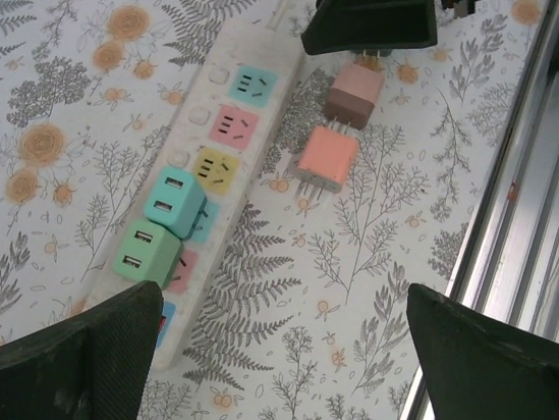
After rotating this photo by 360 degrees, is the teal plug at (148, 254) to the left or right of the power strip at (243, 86)? Answer: Left
If the power strip at (243, 86) is towed to the left on screen, is it being pulled toward the teal plug at (148, 254)? Answer: Yes
